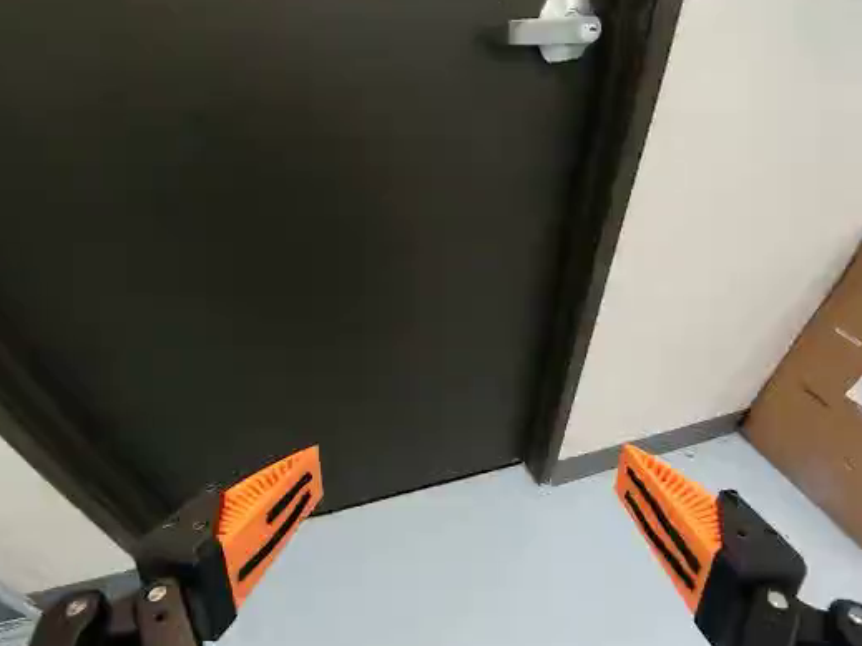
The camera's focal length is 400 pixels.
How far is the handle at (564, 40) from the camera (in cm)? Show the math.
True size ≈ 7.9 cm
Edges: (541, 8), (578, 59)
Size in pixels = √((578 - 541)² + (59 - 8)²) = 63 px
Distance = focal length × true size / size in pixels = 400 × 7.9 / 63 = 50.2 cm
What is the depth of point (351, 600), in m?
0.866
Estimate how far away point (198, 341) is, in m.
0.662
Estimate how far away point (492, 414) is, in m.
0.996
